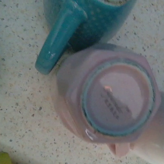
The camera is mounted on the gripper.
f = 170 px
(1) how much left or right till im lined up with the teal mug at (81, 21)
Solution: 0.8 cm to the left
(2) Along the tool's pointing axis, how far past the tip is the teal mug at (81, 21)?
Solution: 5.9 cm
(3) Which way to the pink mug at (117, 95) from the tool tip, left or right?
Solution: Right
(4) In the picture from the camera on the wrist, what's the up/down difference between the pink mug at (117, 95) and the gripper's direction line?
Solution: 3.2 cm up
